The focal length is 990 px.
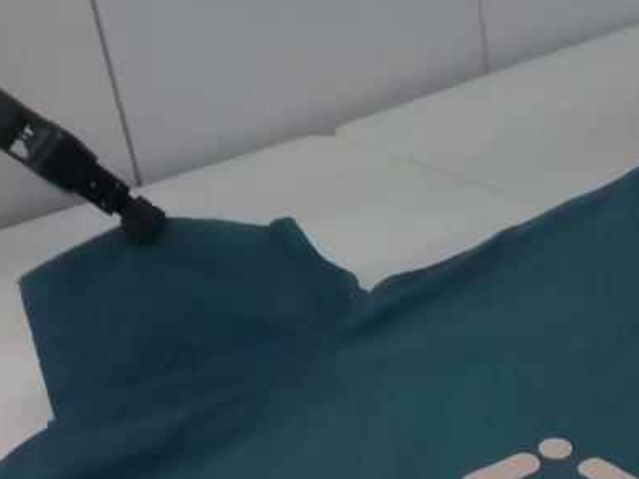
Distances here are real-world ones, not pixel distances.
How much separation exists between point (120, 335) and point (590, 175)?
0.361 m

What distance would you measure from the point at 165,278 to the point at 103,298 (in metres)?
0.035

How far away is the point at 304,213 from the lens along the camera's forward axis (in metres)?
0.747

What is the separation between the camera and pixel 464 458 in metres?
0.423

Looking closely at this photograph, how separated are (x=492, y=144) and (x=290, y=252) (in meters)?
0.300

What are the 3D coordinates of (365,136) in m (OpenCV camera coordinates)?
(0.042, -0.095, 0.906)

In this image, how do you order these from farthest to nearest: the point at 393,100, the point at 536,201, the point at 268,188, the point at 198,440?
the point at 393,100 → the point at 268,188 → the point at 536,201 → the point at 198,440

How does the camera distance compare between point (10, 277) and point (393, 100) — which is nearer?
point (10, 277)

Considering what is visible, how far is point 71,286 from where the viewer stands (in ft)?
1.850

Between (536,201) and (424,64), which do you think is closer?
(536,201)

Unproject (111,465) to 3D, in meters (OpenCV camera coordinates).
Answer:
(-0.091, 0.099, 0.453)

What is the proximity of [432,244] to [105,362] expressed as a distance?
0.228m

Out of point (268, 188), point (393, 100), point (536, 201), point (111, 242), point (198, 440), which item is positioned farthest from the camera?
point (393, 100)

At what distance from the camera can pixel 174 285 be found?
1.816 ft

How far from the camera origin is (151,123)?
89.8 cm

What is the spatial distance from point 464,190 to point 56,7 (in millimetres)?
375

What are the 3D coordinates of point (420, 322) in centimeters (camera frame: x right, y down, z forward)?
(5.5, 4.5, 53.4)

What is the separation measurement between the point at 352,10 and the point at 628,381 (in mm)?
588

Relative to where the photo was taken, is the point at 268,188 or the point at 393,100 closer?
the point at 268,188

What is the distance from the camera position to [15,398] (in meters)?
0.564

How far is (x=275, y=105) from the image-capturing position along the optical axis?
0.948m

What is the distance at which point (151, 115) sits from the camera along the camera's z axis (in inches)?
35.28

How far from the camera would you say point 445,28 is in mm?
1009
